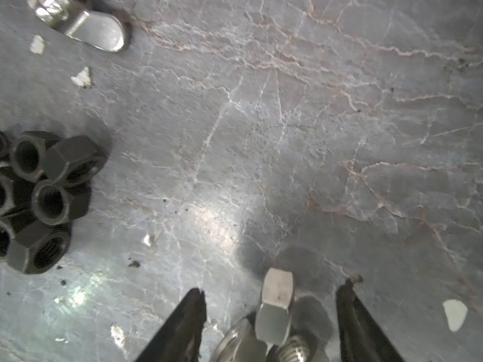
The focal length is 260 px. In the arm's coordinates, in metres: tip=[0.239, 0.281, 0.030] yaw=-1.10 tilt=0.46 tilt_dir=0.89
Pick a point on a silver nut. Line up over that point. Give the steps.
Silver nut: pixel (238, 356)
Spot straight below the gripper: (268, 295)
Error right in the picture ~ -0.011 m
Error up in the picture ~ -0.021 m
Picture right, in the arm's axes = (cos(yaw), sin(yaw)) = (cos(-1.10), sin(-1.10)) = (0.454, -0.891)
Picture up, in the arm's axes = (-sin(yaw), cos(yaw)) = (0.891, 0.454)
Move = error right * picture right + error up * picture up = -0.011 * (0.454, -0.891) + (-0.021) * (0.891, 0.454) = (-0.024, 0.000) m
New position = tip + move = (0.239, 0.281) + (-0.024, 0.000) = (0.215, 0.281) m
Length of the move = sqrt((-0.024)**2 + 0.000**2) = 0.024 m
Lined up before moving (within 0.02 m)? 0.024 >= 0.02, so no
